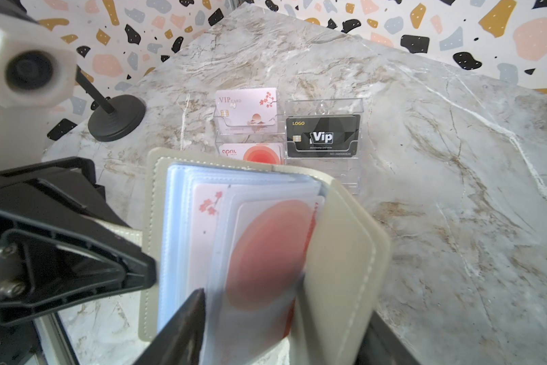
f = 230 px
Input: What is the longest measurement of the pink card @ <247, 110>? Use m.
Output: Maybe 0.090 meters.
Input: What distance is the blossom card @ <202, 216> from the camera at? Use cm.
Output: It's 9.9 centimeters away.
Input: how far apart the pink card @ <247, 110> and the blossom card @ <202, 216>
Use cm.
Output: Close to 23.8 centimeters.
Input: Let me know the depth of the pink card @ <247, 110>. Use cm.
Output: Maybe 31.7 centimeters.
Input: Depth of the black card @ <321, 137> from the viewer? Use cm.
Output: Around 30.5 centimeters.
